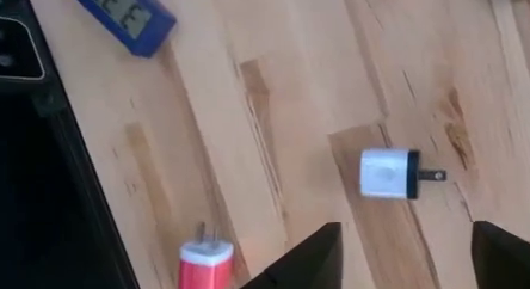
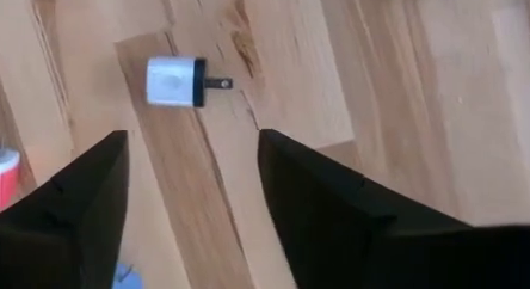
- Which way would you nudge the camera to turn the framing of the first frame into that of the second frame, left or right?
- right
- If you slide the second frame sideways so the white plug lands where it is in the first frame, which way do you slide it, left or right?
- right
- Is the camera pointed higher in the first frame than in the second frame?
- yes
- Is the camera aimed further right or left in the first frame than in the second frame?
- left
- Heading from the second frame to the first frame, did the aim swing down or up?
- up
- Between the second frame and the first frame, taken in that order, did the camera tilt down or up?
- up
